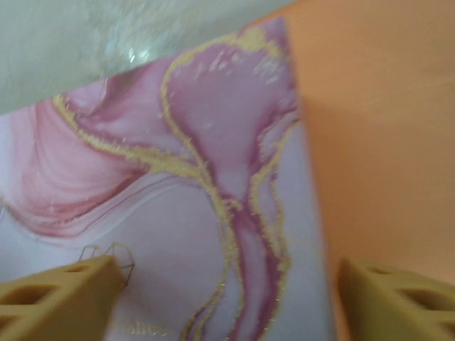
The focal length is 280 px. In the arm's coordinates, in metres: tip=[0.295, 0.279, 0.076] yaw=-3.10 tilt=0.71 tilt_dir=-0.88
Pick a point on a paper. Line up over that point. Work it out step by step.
Paper: at (168, 166)
Going straight down, the gripper lands at: (227, 269)
Error right in the image ≈ -0.017 m
Error up in the image ≈ 0.035 m
Image right, in the arm's axes = (cos(yaw), sin(yaw)) = (cos(-3.10), sin(-3.10)) = (-0.999, -0.042)
Image up, in the arm's axes = (-sin(yaw), cos(yaw)) = (0.042, -0.999)
Move = error right × image right + error up × image up = -0.017 × (-0.999, -0.042) + 0.035 × (0.042, -0.999) = (0.018, -0.034) m
New position = tip + move = (0.295, 0.279) + (0.018, -0.034) = (0.313, 0.245) m
Distance to move = √(0.018² + (-0.034)²) = 0.038 m
Lined up before the move (within 0.02 m)? 0.038 ≥ 0.02, so no
